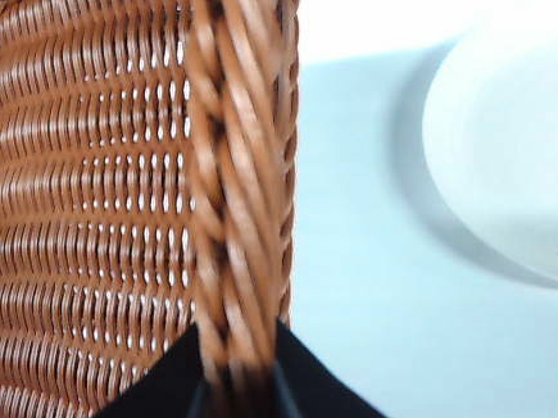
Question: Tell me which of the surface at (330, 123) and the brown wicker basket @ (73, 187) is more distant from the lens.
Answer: The surface at (330, 123)

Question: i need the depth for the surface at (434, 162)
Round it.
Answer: 38 centimeters

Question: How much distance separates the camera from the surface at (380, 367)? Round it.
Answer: 33 centimeters

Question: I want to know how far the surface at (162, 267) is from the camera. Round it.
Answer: 19 centimeters

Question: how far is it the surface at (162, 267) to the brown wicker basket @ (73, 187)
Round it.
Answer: 5 centimeters

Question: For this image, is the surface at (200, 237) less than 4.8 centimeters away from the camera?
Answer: No

